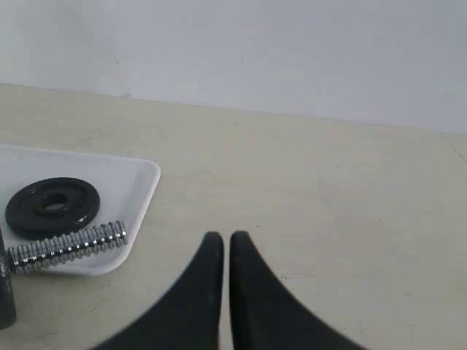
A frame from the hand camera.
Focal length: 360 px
Prompt: Am I, at my fingertips, closer than 20 cm to the round black metal plate seen at [52, 207]?
A. No
B. Yes
Response: A

Prompt: Am I, at my fingertips, closer than 80 cm to the white tray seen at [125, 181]?
A. No
B. Yes
Response: B

